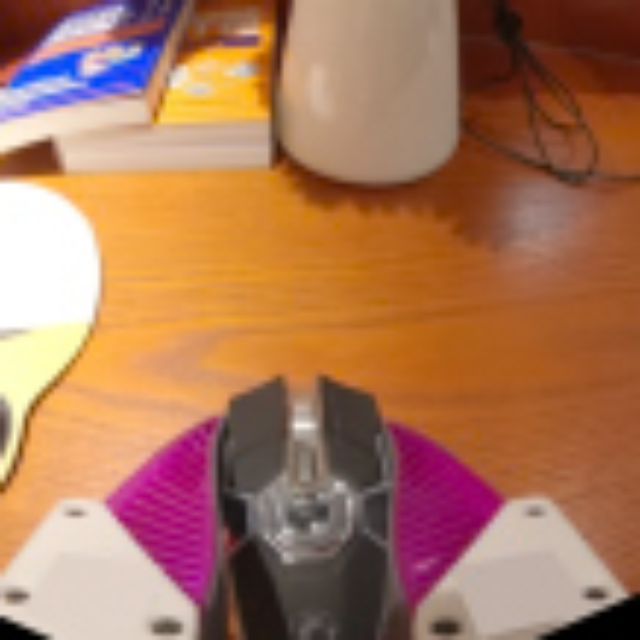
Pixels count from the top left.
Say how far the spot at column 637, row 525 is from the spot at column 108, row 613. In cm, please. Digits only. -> 23.5
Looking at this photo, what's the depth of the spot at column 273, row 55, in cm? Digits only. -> 35.8
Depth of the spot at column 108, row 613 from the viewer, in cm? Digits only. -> 6.9
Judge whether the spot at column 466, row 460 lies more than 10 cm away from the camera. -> yes
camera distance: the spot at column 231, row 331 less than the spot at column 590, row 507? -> no
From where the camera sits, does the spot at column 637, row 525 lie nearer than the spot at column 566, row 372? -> yes
